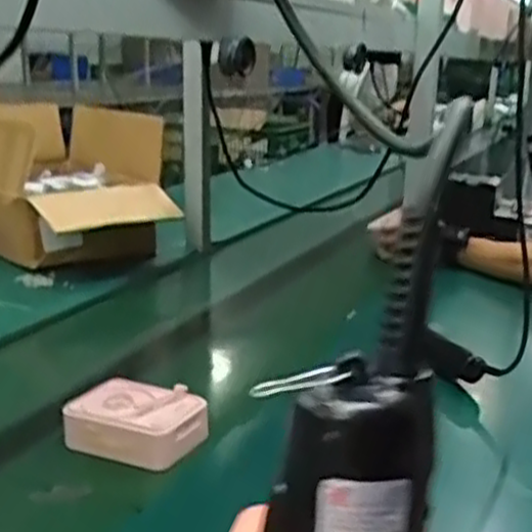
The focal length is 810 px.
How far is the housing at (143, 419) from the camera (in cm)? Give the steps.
Edge pixels: (61, 414), (208, 431)
Physical span ~ 15.6 cm
Apparent span = sqrt((208 - 61)**2 + (431 - 414)**2) = 148 px
Distance = focal length * physical span / apparent span = 810 * 15.6 / 148 = 85.4 cm
